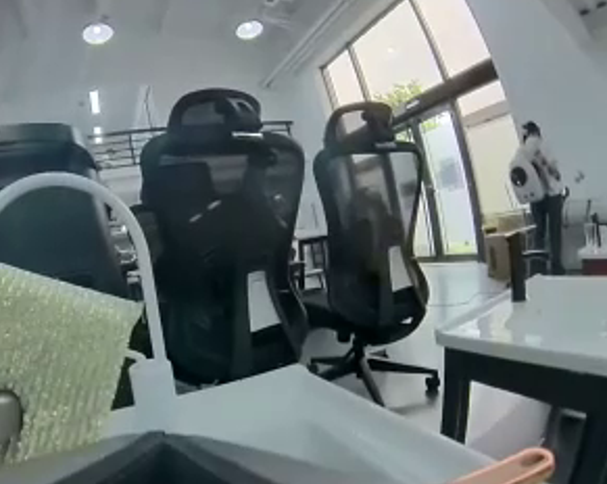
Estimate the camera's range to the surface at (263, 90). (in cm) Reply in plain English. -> Seen from the camera, the surface at (263, 90) lies at a depth of 574.5 centimetres.
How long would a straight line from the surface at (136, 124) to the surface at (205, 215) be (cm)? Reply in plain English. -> Taking depth into account, the surface at (136, 124) and the surface at (205, 215) are 480.4 centimetres apart.
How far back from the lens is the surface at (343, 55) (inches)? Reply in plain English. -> The distance from the camera to the surface at (343, 55) is 228.8 inches.
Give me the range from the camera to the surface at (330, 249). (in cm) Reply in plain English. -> The camera is separated from the surface at (330, 249) by 120.3 centimetres.
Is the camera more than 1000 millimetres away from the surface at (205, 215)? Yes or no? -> No.
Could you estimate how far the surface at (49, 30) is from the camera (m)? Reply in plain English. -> From where the picture was taken, the surface at (49, 30) is about 3.358 metres away.
